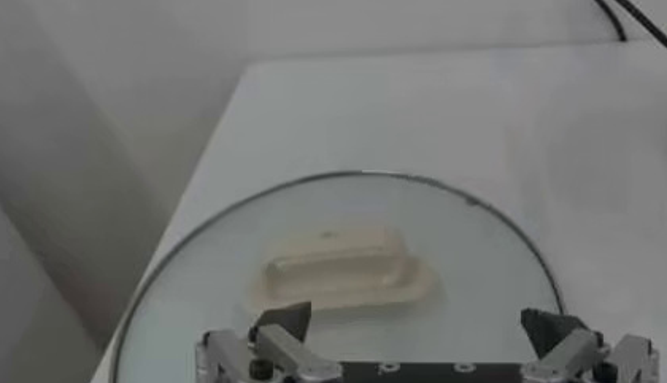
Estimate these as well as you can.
- Between the spot at pixel (x=131, y=183) and the spot at pixel (x=437, y=245), what's closest to the camera?
- The spot at pixel (x=437, y=245).
- Please estimate how far the spot at pixel (x=226, y=221) lies from the spot at pixel (x=437, y=245).
- 16.9 centimeters.
- In three-dimensional space, how far apart are the spot at pixel (x=550, y=291) and the spot at pixel (x=131, y=183)?
- 60.4 centimeters.
- Say how much deeper the spot at pixel (x=150, y=142) sits than the spot at pixel (x=550, y=291).
- 38.3 centimeters.
- what is distance of the spot at pixel (x=137, y=180) to the camera
- 75.2 centimeters.
- When you look at this picture and think about how far things are from the camera, which would you say is nearer, the spot at pixel (x=48, y=92) or the spot at pixel (x=226, y=221)?
- The spot at pixel (x=226, y=221).
- Estimate the distance that separates the spot at pixel (x=48, y=92) and the spot at pixel (x=150, y=142).
- 12.8 centimeters.
